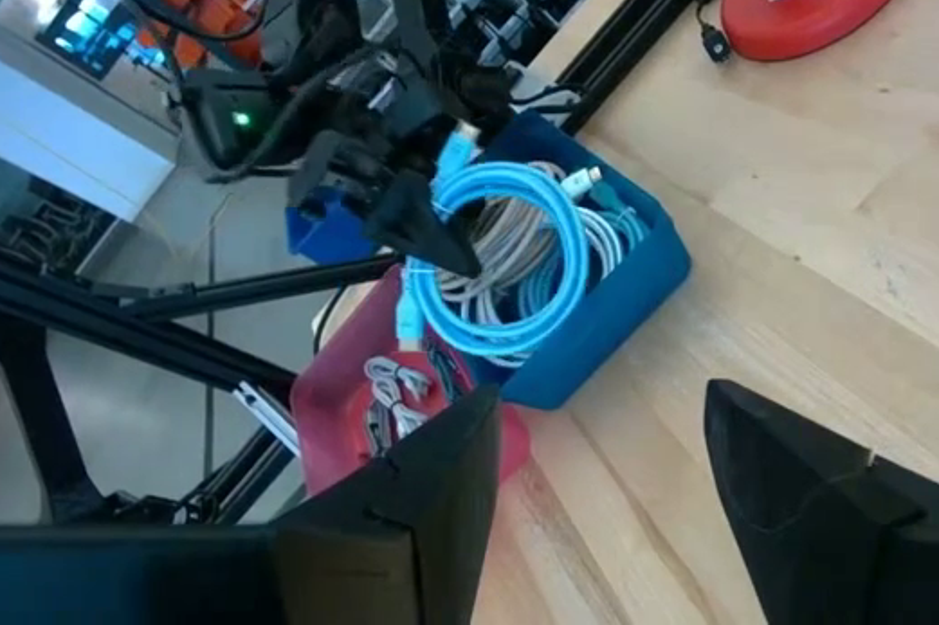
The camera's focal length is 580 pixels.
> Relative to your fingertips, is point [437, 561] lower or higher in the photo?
Lower
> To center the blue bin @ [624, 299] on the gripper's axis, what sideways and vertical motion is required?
Right: 1.8 in; down: 3.4 in
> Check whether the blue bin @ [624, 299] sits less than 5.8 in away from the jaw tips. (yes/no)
No
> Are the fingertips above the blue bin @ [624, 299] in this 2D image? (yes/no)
No
